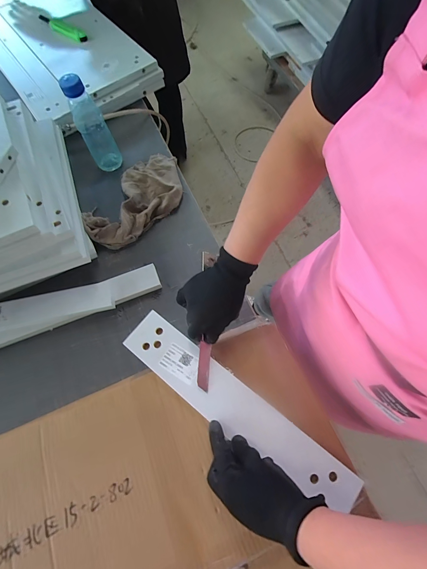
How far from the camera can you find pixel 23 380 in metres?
0.486

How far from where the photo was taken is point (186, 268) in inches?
22.07

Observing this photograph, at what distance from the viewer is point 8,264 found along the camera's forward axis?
0.446 meters

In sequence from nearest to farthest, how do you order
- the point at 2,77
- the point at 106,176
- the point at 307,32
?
1. the point at 106,176
2. the point at 2,77
3. the point at 307,32

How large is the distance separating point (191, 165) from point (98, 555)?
5.042 feet

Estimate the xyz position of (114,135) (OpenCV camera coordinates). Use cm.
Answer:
(-24.7, -37.3, 69.2)

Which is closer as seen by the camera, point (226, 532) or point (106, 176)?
point (226, 532)

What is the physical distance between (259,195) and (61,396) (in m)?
0.454

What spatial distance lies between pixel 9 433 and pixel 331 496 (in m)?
0.459

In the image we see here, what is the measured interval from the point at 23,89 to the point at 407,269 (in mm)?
940

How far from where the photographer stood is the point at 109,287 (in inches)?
20.70

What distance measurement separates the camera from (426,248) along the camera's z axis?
15.4cm

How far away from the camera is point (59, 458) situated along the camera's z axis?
38.6cm

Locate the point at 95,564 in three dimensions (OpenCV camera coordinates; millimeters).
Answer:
(-145, 344, 340)

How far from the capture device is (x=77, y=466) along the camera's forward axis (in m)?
0.382

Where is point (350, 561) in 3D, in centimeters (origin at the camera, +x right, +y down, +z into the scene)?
(11.0, 22.2, 22.2)

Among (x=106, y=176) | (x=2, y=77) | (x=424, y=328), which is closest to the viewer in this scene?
(x=424, y=328)

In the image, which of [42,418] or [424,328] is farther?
[42,418]

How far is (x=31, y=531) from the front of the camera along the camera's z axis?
35.6 cm

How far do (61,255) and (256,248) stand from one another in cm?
32.4

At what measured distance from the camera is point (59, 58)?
2.392 ft

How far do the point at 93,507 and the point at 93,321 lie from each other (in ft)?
0.927

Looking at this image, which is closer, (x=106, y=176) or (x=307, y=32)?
(x=106, y=176)
